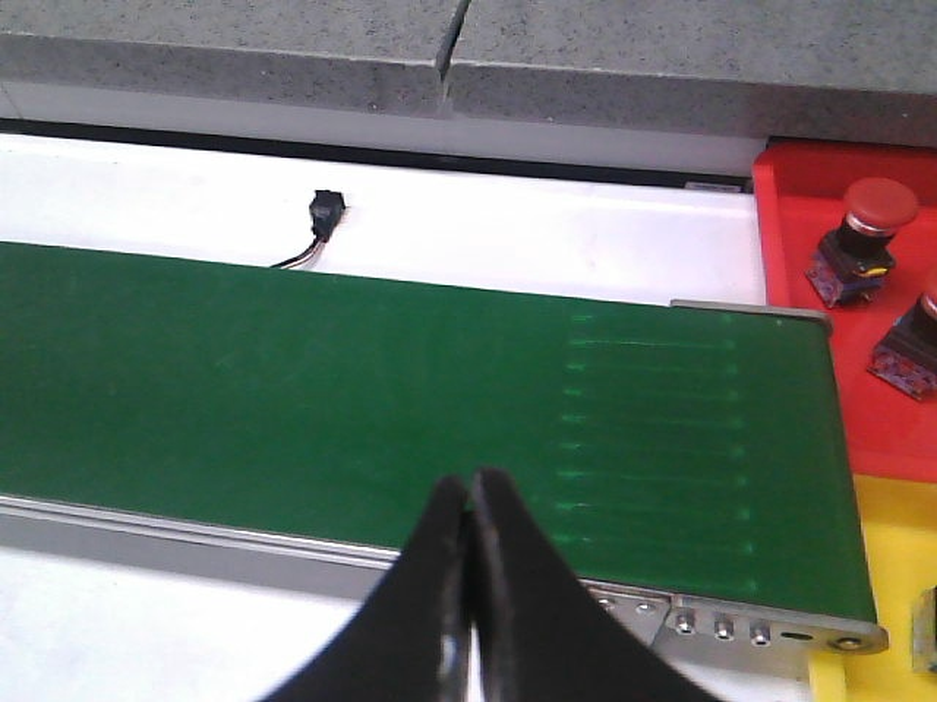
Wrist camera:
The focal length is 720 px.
Lateral shift needed to align the end effector with the yellow tray at 893,587? Reply in plain English.
=> The left/right gap between the gripper fingers and the yellow tray at 893,587 measures 7.9 inches right.
Is the red tray at 791,293 inside 10 inches of the manipulator's finger tips?
=> no
How far in the gripper's pointing direction does the yellow tray at 893,587 lie beyond the fingertips? Reply in plain English.
=> The approach depth from the fingertips to the yellow tray at 893,587 is about 7.3 inches.
The yellow tray at 893,587 - up or down from the tool axis in the wrist image? Reply in plain English.
=> As shown by the wrist cam, the gripper reaches the yellow tray at 893,587 in aim by moving down.
